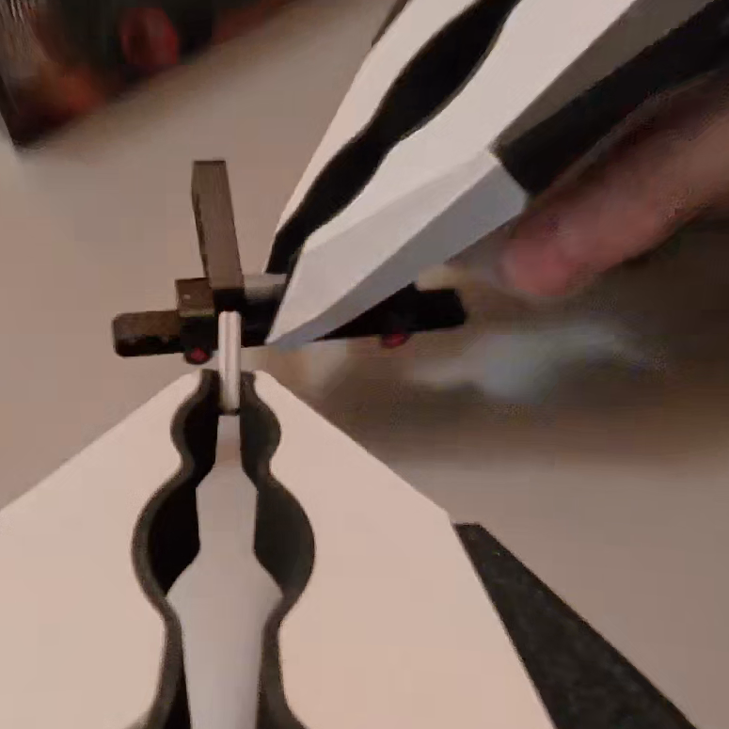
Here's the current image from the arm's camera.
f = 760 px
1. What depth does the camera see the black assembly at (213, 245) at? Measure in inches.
7.0
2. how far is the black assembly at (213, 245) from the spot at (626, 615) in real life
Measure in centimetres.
12.9
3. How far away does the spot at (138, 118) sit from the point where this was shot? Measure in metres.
0.299
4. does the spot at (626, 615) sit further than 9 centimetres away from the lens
Yes
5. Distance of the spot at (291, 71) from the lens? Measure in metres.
0.316
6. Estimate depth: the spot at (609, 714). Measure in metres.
0.075
